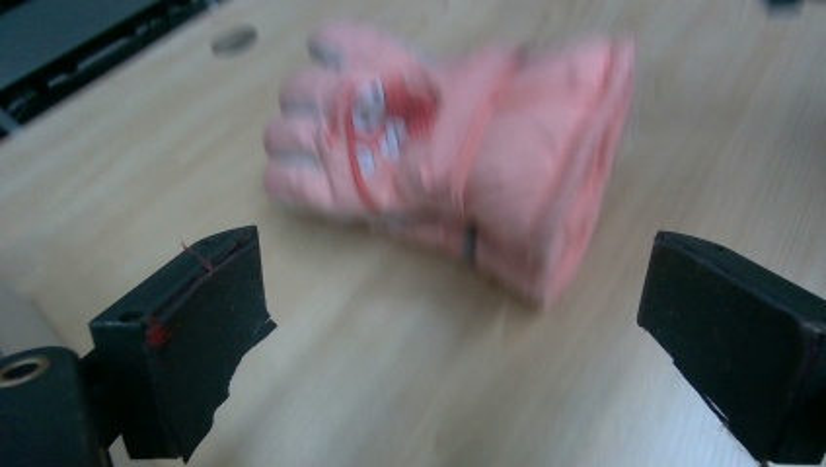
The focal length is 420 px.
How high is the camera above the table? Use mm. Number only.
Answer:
206
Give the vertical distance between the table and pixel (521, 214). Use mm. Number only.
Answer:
68
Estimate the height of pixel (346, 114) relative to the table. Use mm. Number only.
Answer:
79
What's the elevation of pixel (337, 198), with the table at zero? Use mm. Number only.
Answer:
49
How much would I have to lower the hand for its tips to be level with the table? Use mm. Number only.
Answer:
109
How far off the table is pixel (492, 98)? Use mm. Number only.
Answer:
87
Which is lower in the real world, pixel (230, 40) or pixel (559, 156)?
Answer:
pixel (230, 40)
